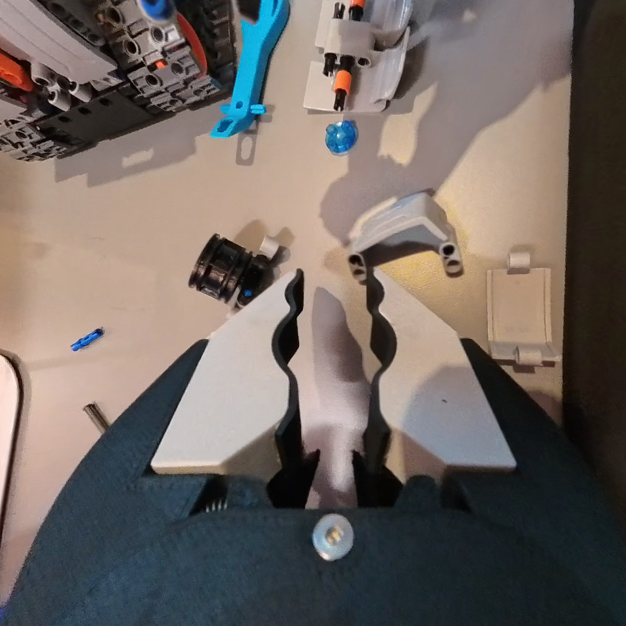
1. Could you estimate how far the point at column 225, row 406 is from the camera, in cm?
7.6
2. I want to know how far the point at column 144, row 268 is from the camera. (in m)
0.216
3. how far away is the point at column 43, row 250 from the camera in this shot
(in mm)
252
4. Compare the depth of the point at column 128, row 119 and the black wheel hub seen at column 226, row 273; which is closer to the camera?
black wheel hub seen at column 226, row 273
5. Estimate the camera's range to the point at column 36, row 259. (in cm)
25.4
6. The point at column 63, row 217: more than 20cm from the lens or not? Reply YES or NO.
YES
